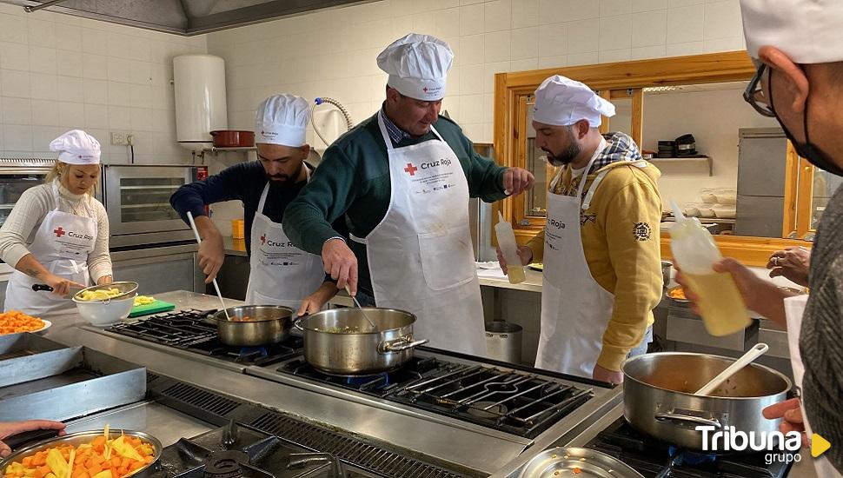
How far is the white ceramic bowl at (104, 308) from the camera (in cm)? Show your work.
Opposite edges: (78, 312), (133, 306)
True span ~ 20.7 cm
Span in the image = sqrt((133 - 78)**2 + (312 - 306)**2) = 55 px
Focal length ~ 630 px
Distance from the camera = focal length * true span / span in the image = 630 * 20.7 / 55 = 237.1 cm
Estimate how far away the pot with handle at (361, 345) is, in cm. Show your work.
Opposite edges: (303, 353), (427, 340)
True span ~ 30.8 cm
Span in the image = sqrt((427 - 303)**2 + (353 - 340)**2) = 125 px
Distance from the camera = focal length * true span / span in the image = 630 * 30.8 / 125 = 155.2 cm
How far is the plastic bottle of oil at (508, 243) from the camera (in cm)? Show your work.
Opposite edges: (498, 211), (519, 283)
True span ~ 30.0 cm
Span in the image = sqrt((519 - 498)**2 + (283 - 211)**2) = 75 px
Distance from the camera = focal length * true span / span in the image = 630 * 30.0 / 75 = 252.0 cm
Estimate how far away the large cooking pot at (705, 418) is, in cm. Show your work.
Opposite edges: (623, 380), (792, 394)
True span ~ 31.2 cm
Span in the image = sqrt((792 - 623)**2 + (394 - 380)**2) = 170 px
Distance from the camera = focal length * true span / span in the image = 630 * 31.2 / 170 = 115.6 cm
